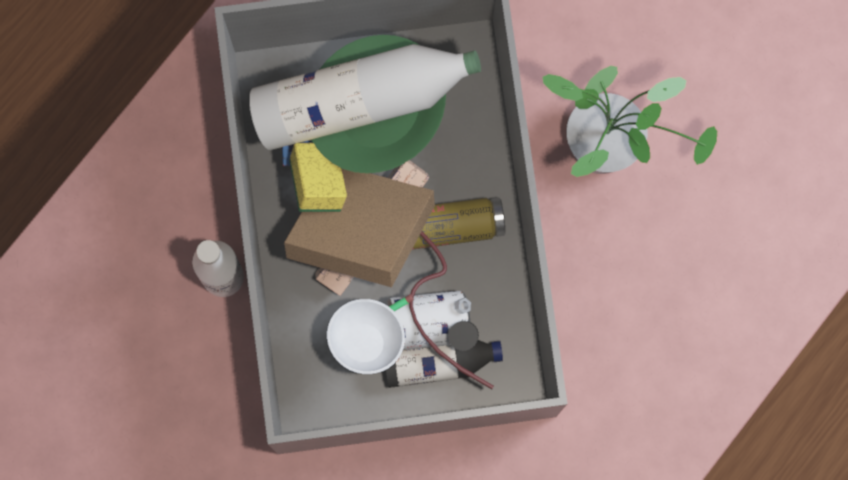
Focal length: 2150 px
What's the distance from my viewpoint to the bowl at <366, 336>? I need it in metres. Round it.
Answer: 3.0 metres
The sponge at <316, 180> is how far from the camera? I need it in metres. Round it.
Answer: 2.9 metres
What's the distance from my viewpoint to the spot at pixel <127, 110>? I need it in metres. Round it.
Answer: 3.1 metres
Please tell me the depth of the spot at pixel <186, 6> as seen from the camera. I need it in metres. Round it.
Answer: 3.9 metres
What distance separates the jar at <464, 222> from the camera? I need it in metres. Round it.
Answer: 3.1 metres
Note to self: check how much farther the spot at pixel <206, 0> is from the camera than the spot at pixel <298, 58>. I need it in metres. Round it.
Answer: 0.8 metres
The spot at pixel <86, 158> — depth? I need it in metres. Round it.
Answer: 3.1 metres
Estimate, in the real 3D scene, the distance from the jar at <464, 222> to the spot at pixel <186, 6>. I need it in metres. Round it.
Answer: 1.1 metres
